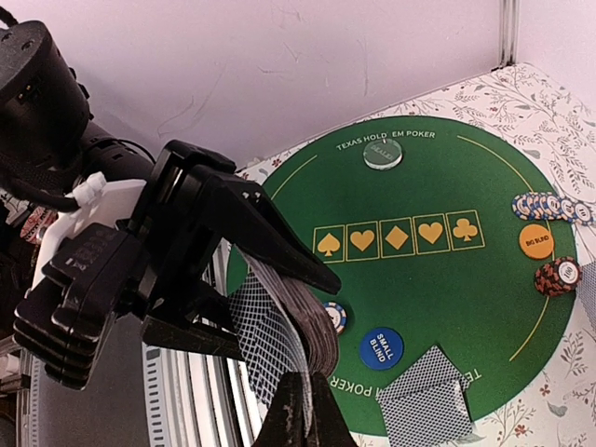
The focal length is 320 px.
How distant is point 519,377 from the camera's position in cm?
25.1

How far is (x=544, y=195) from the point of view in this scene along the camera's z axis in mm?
335

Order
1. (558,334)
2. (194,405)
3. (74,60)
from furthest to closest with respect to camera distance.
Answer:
(74,60), (194,405), (558,334)

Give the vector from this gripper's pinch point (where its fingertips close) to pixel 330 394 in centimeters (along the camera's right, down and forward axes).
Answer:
(0.7, -0.6, -1.6)

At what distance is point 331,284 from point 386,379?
0.219 m

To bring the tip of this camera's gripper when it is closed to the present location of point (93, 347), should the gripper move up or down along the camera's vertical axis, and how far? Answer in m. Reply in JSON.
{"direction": "up", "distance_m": 0.021}

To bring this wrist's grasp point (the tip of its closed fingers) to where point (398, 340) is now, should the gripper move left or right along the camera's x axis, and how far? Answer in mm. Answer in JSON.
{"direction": "right", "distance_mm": 107}

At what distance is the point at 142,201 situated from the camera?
13.3 cm

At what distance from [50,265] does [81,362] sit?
26 mm

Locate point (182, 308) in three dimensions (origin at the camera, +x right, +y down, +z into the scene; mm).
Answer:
(-62, 46, 157)

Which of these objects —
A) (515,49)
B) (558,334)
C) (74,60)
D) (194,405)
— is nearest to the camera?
(558,334)

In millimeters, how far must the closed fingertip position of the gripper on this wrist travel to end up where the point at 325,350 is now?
29

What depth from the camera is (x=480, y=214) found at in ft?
1.212

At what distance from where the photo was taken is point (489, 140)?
427mm

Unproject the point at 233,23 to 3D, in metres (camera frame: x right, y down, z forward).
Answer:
(-0.104, -0.311, 0.427)

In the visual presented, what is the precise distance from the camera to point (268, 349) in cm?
12.2

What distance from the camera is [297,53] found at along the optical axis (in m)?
0.490

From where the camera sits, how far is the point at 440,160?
0.437 m

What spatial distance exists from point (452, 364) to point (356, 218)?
0.228 meters

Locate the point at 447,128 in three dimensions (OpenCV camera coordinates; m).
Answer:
(0.242, -0.152, 0.467)

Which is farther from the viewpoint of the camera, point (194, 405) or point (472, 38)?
point (472, 38)

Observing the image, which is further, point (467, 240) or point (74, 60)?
point (74, 60)

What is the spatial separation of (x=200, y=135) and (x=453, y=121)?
1.494ft

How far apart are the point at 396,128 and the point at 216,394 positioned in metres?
0.484

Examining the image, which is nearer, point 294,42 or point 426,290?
point 426,290

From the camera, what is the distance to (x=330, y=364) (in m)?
0.125

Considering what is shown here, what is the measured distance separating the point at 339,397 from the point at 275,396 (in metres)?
0.277
